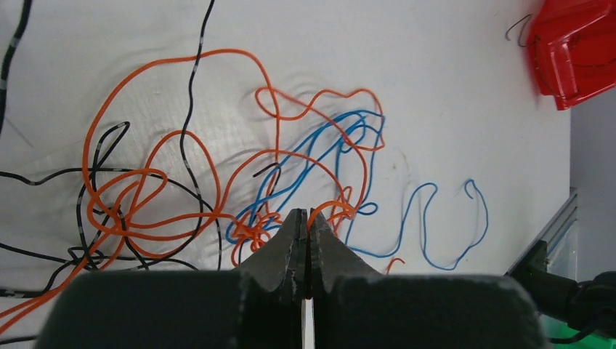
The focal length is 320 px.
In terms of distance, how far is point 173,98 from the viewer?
0.16 m

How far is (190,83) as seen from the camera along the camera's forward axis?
0.545 ft

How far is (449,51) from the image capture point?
313 millimetres

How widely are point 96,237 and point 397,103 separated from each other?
0.23 m

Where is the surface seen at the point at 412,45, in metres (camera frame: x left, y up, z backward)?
(-0.089, 0.117, -0.277)

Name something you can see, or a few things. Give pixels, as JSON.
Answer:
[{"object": "orange cable", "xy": [335, 205]}]

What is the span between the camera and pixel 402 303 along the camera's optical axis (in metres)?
0.03

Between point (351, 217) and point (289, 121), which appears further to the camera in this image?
point (351, 217)

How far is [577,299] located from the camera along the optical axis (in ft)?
1.38

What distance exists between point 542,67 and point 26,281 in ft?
1.80

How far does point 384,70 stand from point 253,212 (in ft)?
0.52

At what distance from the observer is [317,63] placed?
215mm

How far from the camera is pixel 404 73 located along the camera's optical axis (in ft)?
0.90

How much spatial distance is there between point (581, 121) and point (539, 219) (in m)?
0.24

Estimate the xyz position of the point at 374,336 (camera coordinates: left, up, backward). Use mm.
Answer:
(-6, -15, -29)

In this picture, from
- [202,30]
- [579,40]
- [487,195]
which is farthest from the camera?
[579,40]

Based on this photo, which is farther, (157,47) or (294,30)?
(294,30)

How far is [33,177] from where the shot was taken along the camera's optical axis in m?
0.13
